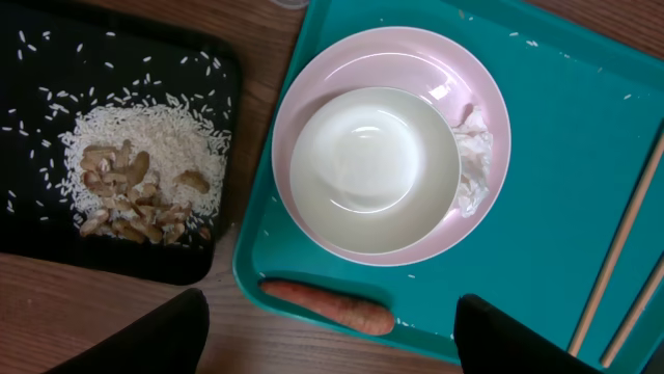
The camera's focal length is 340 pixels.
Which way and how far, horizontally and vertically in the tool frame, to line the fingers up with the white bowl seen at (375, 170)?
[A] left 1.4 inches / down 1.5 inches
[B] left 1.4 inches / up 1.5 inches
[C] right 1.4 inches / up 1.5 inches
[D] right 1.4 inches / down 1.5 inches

[D] right 1.4 inches / down 1.5 inches

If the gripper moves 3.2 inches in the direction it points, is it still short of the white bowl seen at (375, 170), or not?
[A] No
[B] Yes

[B] Yes

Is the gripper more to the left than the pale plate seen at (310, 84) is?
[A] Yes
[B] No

[B] No

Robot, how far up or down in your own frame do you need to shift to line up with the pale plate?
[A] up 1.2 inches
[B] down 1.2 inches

[A] up 1.2 inches

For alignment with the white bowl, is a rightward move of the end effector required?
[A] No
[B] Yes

[B] Yes

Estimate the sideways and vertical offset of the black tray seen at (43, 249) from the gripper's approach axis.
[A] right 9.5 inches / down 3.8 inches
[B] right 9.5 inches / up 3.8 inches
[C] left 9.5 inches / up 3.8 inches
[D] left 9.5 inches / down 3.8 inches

[D] left 9.5 inches / down 3.8 inches

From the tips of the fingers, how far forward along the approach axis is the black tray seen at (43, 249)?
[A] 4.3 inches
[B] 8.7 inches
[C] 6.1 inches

[C] 6.1 inches

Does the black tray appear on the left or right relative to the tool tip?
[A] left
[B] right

[A] left

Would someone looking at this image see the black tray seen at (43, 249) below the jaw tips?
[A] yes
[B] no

[B] no

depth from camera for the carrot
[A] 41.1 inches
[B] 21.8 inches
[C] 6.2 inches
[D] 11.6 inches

[D] 11.6 inches

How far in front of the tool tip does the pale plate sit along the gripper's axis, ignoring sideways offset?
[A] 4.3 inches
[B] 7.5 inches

[B] 7.5 inches

